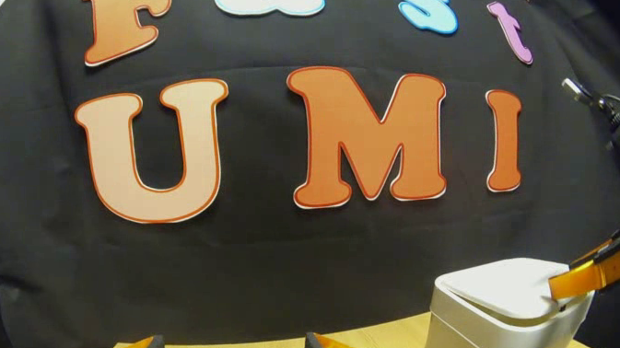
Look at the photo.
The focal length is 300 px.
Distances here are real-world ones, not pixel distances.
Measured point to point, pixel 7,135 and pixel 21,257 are 20.3 cm apart.
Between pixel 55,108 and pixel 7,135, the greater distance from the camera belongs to pixel 55,108.
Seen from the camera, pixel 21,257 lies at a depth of 24.5 cm.
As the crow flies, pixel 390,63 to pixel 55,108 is 49.7 cm.
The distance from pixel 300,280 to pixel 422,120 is 32.9 cm.
